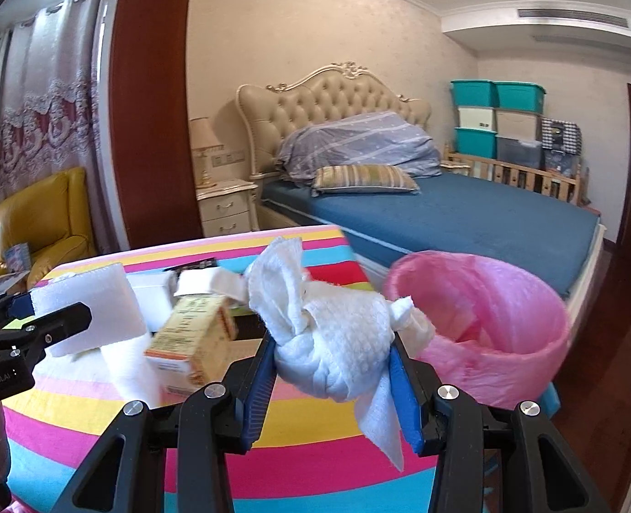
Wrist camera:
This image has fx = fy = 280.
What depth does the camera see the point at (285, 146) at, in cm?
179.3 cm
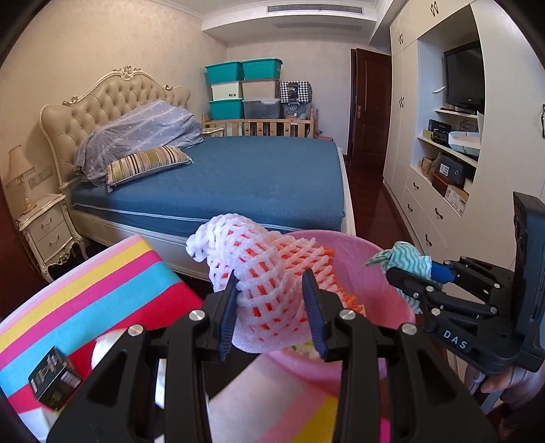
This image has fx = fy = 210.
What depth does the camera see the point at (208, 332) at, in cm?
6.9 cm
